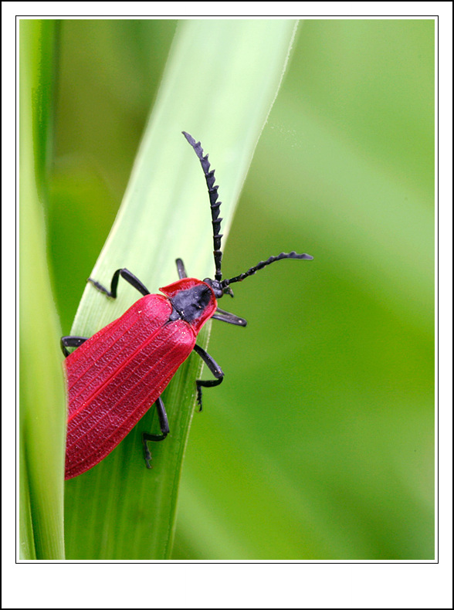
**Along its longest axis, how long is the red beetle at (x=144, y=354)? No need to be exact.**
A ruler laid along the red beetle at (x=144, y=354) would read about 1 cm.

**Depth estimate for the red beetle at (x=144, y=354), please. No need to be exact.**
The estimated depth of the red beetle at (x=144, y=354) from the camera is 2 cm.

